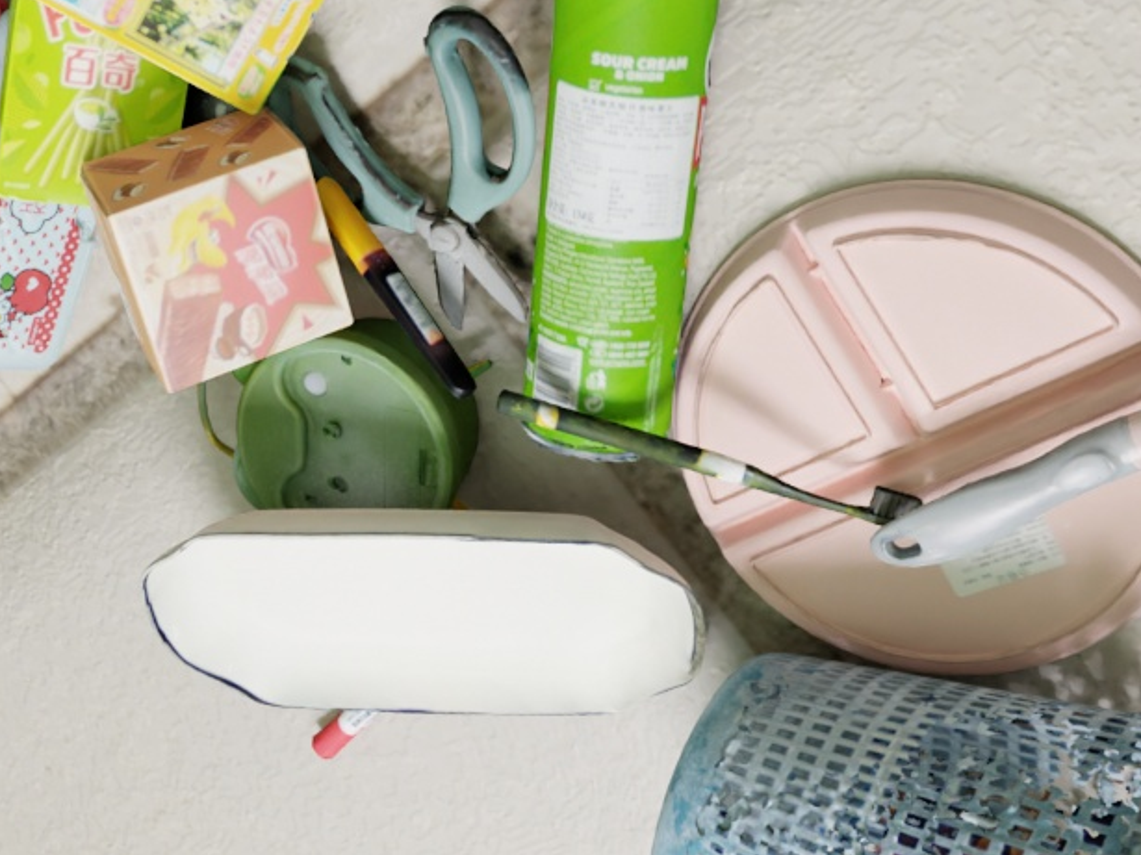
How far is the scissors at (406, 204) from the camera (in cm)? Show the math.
Opposite edges: (308, 58), (521, 321)
Physical size across the line of sight ≈ 15.3 cm
Size in the image = sqrt((521 - 308)^2 + (321 - 58)^2) = 338 px
Focal length ≈ 1700 px
Distance = focal length * physical size / size in the image = 1700 * 15.3 / 338 = 77.0 cm
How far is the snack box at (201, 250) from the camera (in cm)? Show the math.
Opposite edges: (183, 128), (266, 358)
Physical size across the line of sight ≈ 11.4 cm
Size in the image = sqrt((266 - 183)^2 + (358 - 128)^2) = 245 px
Distance = focal length * physical size / size in the image = 1700 * 11.4 / 245 = 79.1 cm
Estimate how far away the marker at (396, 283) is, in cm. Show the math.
Opposite edges: (316, 181), (470, 396)
Physical size across the line of sight ≈ 12.3 cm
Size in the image = sqrt((470 - 316)^2 + (396 - 181)^2) = 264 px
Distance = focal length * physical size / size in the image = 1700 * 12.3 / 264 = 79.2 cm
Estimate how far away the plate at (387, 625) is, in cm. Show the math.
Opposite edges: (148, 611), (704, 611)
Physical size across the line of sight ≈ 26.5 cm
Size in the image = 704 - 148 = 556 px
Distance = focal length * physical size / size in the image = 1700 * 26.5 / 556 = 81.0 cm
